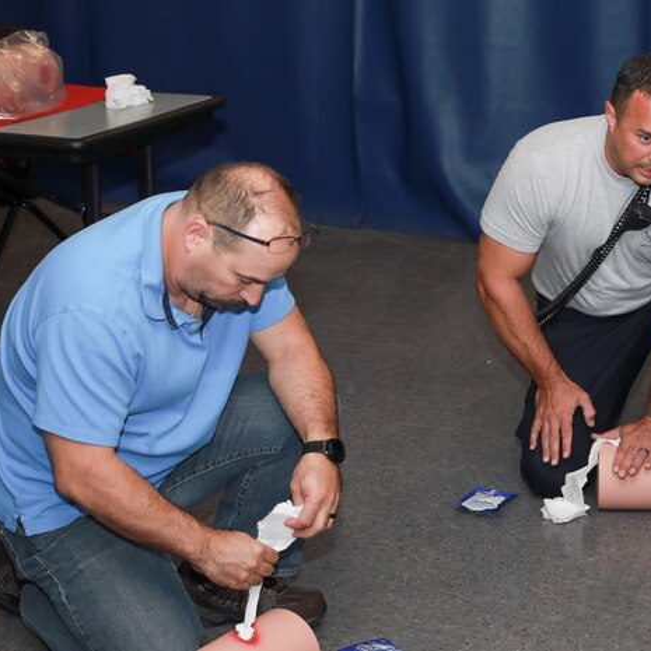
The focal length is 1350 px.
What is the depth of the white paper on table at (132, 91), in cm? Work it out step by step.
Endpoints: (104, 97), (153, 97)
True span ≈ 13.0 cm
Apparent span = 153 − 104 = 49 px
Depth = focal length × true span / apparent span = 1350 × 13.0 / 49 = 358.2 cm
